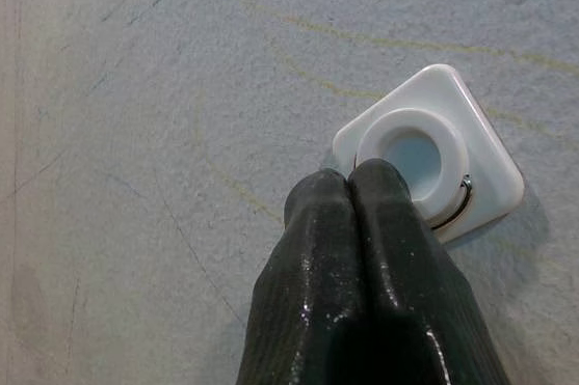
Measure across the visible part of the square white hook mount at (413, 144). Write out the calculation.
Physical span ≈ 4.0 cm
Endpoints: (383, 98), (469, 229)
Span in pixels = √((469 − 383)² + (229 − 98)²) = 157 px
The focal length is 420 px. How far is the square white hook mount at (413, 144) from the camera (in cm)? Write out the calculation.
Depth = focal length × physical span / span in pixels = 420 × 4.0 / 157 = 10.7 cm
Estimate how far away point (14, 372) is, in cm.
26.5
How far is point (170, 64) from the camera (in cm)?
17.3
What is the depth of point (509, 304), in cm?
9.7
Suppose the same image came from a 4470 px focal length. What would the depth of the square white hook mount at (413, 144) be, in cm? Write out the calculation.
Depth = focal length × physical span / span in pixels = 4470 × 4.0 / 157 = 113.9 cm
